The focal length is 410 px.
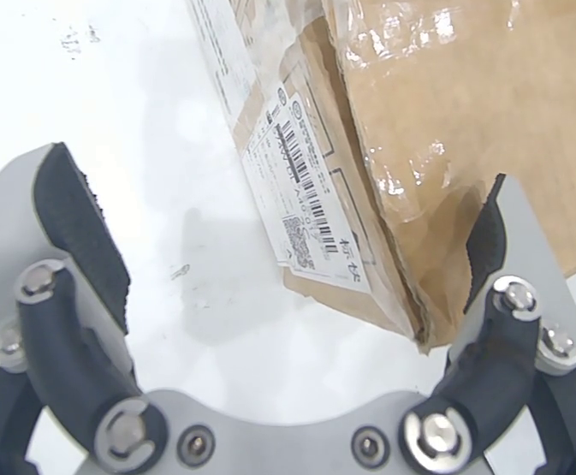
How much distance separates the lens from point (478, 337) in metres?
0.080

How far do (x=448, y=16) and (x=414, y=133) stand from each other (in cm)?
4.3

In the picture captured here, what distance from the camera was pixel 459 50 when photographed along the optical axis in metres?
0.125

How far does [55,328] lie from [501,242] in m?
0.098

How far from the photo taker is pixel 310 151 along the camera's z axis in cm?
14.9

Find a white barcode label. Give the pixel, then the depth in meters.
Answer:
(307, 197), 0.171 meters

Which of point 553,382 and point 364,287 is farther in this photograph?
point 364,287

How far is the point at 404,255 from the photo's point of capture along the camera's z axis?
126mm

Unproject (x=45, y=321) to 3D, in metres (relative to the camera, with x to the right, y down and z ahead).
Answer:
(-0.046, 0.016, 0.079)

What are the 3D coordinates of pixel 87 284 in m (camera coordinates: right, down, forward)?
(-0.043, 0.010, 0.090)

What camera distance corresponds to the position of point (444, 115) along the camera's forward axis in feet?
0.411

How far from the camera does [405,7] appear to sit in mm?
118

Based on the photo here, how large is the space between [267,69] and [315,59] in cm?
4.1

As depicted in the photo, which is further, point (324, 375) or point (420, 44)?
point (324, 375)

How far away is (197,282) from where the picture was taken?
27.2cm

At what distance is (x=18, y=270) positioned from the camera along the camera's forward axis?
3.47 inches

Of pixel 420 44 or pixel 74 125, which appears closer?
pixel 420 44

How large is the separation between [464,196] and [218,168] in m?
0.182
